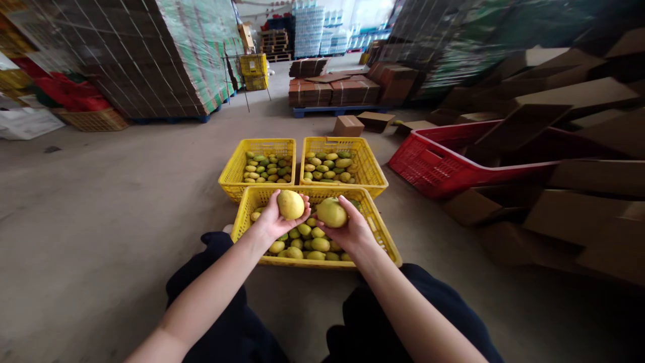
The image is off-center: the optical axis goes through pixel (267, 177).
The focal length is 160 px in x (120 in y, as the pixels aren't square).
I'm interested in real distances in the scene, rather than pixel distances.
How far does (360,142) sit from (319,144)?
231 mm

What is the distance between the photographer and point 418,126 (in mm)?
1252

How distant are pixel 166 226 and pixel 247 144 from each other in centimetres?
77.4

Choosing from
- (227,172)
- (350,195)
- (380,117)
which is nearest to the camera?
(350,195)

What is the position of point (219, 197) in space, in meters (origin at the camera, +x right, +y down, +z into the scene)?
(-0.298, 0.166, 0.990)

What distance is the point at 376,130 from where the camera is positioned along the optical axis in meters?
1.440

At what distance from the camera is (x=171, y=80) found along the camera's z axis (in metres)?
1.464

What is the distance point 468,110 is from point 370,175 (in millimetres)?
1305

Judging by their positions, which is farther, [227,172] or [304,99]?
[304,99]

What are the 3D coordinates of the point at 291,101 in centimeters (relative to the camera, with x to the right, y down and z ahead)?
(25.5, -103.5, 164.1)

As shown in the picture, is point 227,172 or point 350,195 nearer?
point 350,195

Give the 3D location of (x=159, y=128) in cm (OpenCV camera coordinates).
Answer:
(-134.3, -81.5, 200.0)

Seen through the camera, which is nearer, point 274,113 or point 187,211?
point 187,211

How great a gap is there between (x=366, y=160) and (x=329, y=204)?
0.717 meters

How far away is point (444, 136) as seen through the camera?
1036 mm

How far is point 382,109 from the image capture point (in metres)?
1.717

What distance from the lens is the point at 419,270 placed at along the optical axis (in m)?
0.391

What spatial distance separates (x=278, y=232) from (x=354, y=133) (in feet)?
4.232

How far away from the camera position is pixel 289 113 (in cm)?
183.1

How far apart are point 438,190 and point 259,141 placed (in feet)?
3.529

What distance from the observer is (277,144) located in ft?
3.399

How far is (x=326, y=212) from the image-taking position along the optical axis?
296 millimetres

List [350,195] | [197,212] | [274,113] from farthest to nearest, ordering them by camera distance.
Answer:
[274,113], [197,212], [350,195]
